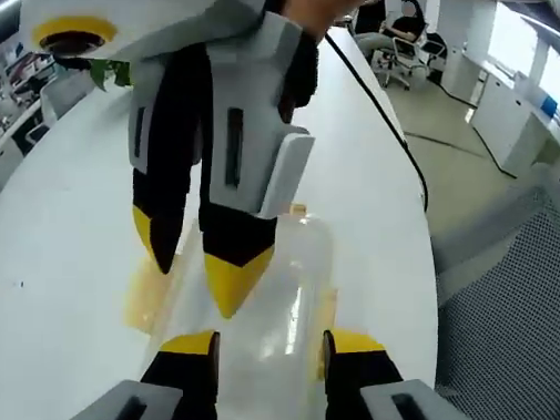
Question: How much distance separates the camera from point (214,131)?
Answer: around 7.4 cm

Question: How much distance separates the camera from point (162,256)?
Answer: around 13.3 cm

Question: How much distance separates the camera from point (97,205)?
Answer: around 29.1 cm

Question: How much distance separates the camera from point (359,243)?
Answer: around 24.5 cm

